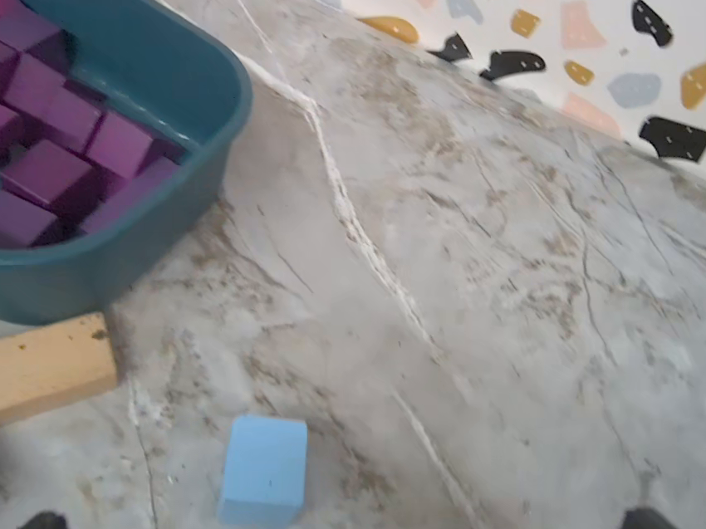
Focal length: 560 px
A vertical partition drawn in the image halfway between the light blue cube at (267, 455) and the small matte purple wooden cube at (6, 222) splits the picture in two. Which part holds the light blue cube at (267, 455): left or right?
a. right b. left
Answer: a.
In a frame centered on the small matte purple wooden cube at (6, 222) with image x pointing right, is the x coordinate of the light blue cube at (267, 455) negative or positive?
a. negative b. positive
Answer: b.
